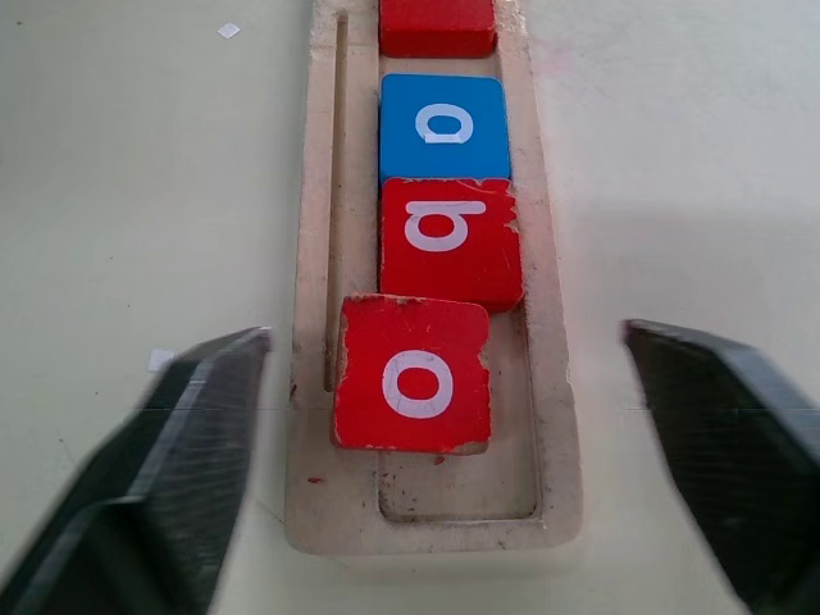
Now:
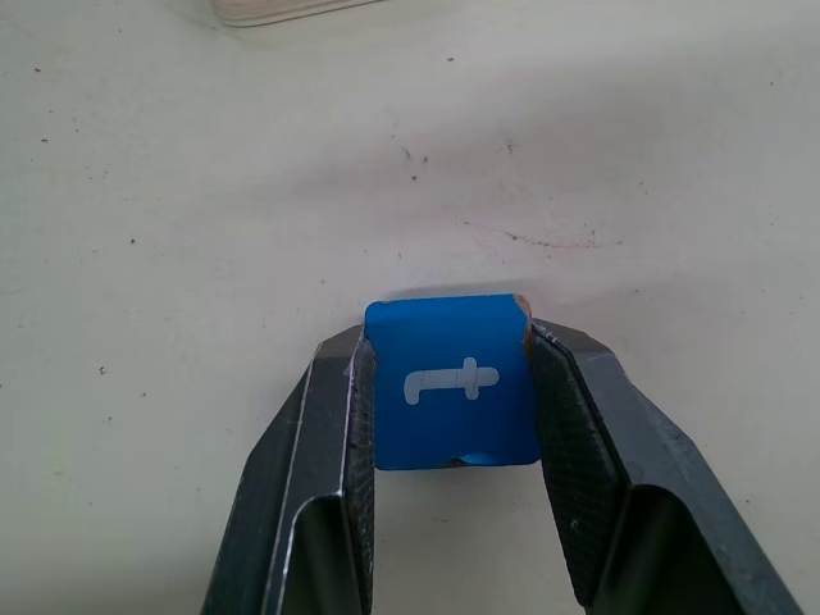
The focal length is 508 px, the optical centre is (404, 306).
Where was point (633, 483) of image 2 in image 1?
on the gripper
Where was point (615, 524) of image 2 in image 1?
on the gripper
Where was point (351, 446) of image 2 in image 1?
on the gripper
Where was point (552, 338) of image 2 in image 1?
on the gripper
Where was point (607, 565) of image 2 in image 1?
on the gripper
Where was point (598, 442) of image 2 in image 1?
on the gripper
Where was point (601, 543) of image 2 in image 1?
on the gripper
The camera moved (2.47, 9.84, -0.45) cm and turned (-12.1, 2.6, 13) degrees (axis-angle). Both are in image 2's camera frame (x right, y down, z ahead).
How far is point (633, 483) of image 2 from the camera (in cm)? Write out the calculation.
Same point in image 1: it moves with the camera, so can't triangulate
Depth by eye ≈ 5.9 cm
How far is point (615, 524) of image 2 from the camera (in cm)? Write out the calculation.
Same point in image 1: it moves with the camera, so can't triangulate
Depth by eye ≈ 6.1 cm
